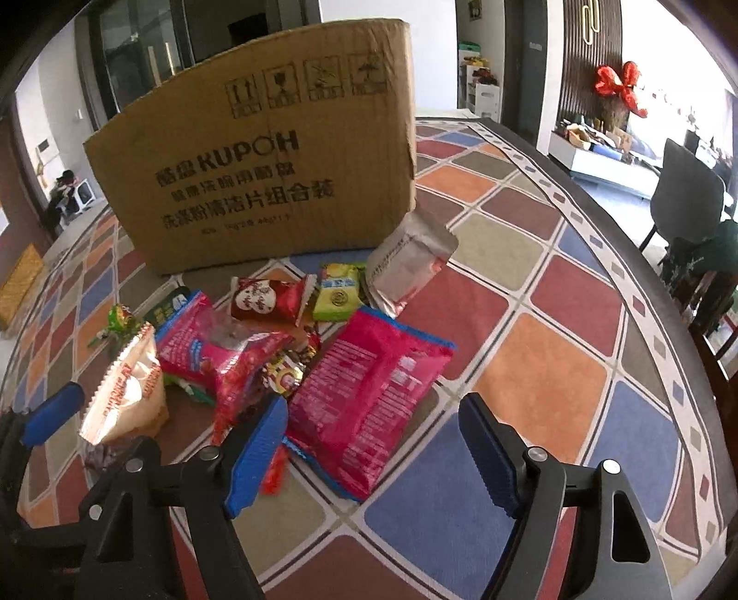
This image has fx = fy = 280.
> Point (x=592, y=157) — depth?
The depth is 1.390 m.
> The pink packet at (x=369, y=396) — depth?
The depth is 0.114 m.
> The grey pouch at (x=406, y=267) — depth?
The depth is 0.144 m.
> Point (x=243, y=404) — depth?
The depth is 0.117 m.
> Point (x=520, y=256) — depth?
The depth is 0.183 m.
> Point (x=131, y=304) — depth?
The depth is 0.192 m.
